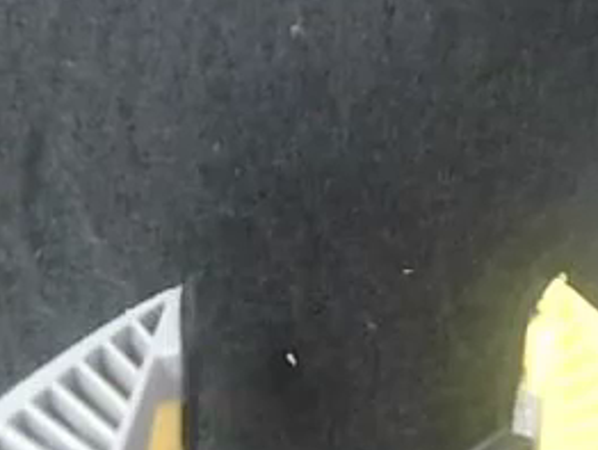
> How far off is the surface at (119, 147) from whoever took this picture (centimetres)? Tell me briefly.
The camera is separated from the surface at (119, 147) by 13.8 centimetres.
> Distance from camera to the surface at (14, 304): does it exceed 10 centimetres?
yep
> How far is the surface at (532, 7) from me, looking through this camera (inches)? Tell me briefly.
The depth of the surface at (532, 7) is 5.6 inches.
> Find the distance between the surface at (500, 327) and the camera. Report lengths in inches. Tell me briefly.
The estimated depth of the surface at (500, 327) from the camera is 5.7 inches.
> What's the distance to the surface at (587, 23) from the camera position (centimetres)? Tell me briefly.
The surface at (587, 23) has a depth from the camera of 14.4 centimetres.
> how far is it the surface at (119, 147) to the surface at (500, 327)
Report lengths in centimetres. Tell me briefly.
The distance of the surface at (119, 147) from the surface at (500, 327) is about 5.8 centimetres.
